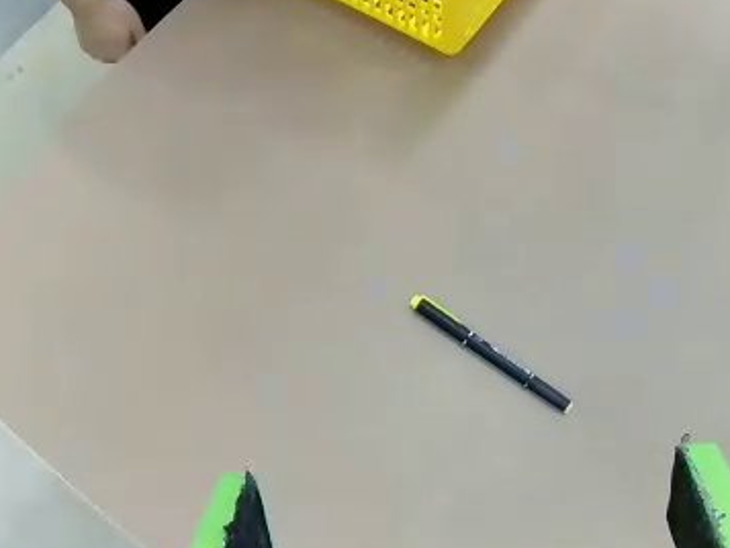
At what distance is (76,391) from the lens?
502mm

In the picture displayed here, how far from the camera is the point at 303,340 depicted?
515mm

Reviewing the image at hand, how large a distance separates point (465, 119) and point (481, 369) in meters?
0.206

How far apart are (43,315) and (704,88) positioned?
58.3cm

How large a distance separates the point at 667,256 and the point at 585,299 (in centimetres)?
7.9

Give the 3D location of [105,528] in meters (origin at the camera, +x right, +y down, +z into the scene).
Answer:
(-0.499, 0.484, 1.302)

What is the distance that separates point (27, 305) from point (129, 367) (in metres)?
0.101

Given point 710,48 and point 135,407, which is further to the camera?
point 710,48

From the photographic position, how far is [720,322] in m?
0.516

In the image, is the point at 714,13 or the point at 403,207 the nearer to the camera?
the point at 403,207

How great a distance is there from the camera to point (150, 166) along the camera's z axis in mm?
571

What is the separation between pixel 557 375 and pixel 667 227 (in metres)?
0.154

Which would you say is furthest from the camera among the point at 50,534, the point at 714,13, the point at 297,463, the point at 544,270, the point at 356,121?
the point at 50,534

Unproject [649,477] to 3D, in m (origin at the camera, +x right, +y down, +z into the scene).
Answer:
(0.194, 0.142, 0.473)

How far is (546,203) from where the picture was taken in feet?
1.819

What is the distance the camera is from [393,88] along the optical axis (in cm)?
59.6

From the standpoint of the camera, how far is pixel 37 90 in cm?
170.3

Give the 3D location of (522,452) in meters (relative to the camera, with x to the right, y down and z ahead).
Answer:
(0.105, 0.121, 0.483)

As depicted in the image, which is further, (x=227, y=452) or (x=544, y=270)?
(x=544, y=270)

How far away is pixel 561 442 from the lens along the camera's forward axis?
48.5cm

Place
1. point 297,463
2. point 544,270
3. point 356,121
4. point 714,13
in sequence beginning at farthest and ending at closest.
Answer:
point 714,13
point 356,121
point 544,270
point 297,463

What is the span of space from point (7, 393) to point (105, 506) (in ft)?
0.378

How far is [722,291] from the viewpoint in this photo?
0.525 meters
